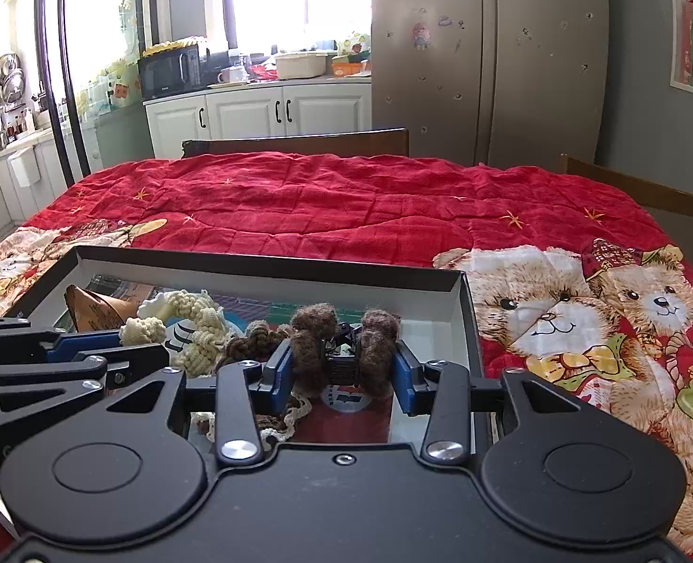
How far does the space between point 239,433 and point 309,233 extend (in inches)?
10.55

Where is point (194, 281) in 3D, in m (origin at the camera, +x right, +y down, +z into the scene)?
(-0.109, 0.001, 0.236)

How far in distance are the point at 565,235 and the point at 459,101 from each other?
99.0cm

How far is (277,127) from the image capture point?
1596mm

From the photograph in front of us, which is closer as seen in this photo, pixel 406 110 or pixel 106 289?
pixel 106 289

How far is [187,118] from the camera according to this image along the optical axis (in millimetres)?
1629

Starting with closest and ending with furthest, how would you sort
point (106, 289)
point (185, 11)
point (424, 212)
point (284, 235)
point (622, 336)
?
point (622, 336) < point (106, 289) < point (284, 235) < point (424, 212) < point (185, 11)

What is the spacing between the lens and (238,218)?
346 millimetres

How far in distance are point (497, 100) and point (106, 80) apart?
2021mm

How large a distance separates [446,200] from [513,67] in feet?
3.26

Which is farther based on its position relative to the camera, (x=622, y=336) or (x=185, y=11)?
(x=185, y=11)

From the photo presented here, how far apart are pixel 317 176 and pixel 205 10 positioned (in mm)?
2050

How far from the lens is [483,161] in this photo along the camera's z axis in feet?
3.88

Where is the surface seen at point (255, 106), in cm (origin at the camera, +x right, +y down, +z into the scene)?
(-45.2, -86.4, 154.9)

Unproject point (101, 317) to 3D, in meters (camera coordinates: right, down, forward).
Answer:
(-0.151, 0.024, 0.178)

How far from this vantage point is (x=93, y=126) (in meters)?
1.40

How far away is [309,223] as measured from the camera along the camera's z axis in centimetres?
33.1

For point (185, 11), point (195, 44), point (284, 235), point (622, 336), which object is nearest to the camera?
point (622, 336)

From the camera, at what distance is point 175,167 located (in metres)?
0.48

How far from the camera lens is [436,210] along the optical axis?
347 millimetres

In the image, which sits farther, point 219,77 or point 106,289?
point 219,77

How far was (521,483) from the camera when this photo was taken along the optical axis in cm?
4.5

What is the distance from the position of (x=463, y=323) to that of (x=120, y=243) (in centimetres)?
34.3
